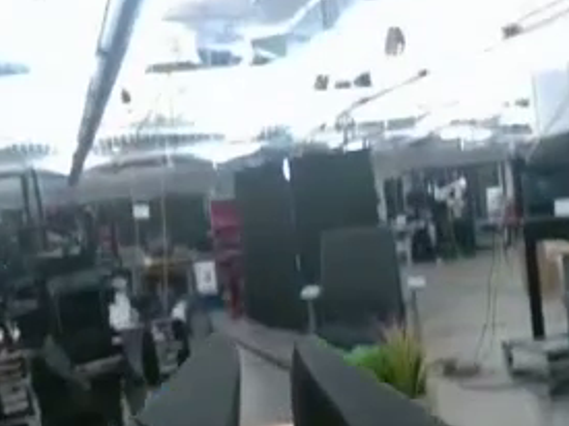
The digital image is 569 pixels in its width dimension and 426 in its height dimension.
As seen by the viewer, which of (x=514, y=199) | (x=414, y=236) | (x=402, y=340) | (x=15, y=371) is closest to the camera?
(x=15, y=371)

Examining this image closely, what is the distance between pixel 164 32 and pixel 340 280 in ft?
8.22

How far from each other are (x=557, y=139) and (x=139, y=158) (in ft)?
9.49

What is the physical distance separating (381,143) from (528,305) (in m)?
1.58

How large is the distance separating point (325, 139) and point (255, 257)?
1.07m

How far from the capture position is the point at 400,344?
62.6 cm

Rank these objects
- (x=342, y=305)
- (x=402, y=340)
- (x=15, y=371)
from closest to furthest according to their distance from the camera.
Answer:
(x=15, y=371) → (x=402, y=340) → (x=342, y=305)

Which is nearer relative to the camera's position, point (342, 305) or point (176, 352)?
point (176, 352)

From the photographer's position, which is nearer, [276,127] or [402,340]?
[402,340]

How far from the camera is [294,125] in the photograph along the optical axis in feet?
17.33

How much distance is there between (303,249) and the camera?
462.2cm

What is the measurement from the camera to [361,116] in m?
5.33

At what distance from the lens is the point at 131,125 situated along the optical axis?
5062 millimetres

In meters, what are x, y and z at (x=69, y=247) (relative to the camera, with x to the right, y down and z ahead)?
(-0.215, 0.034, 0.651)

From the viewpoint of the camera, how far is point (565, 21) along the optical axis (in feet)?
16.42

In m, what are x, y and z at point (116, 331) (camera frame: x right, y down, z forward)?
(-0.157, 0.111, 0.609)

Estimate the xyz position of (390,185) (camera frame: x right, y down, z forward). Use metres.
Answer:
(0.781, -0.204, 5.248)

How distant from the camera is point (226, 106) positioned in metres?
5.21

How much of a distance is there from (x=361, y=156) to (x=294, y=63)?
1022mm

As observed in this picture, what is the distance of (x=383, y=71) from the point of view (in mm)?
5338

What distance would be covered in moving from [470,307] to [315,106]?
1.90m

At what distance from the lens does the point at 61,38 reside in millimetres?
4978

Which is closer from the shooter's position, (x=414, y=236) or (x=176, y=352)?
(x=176, y=352)
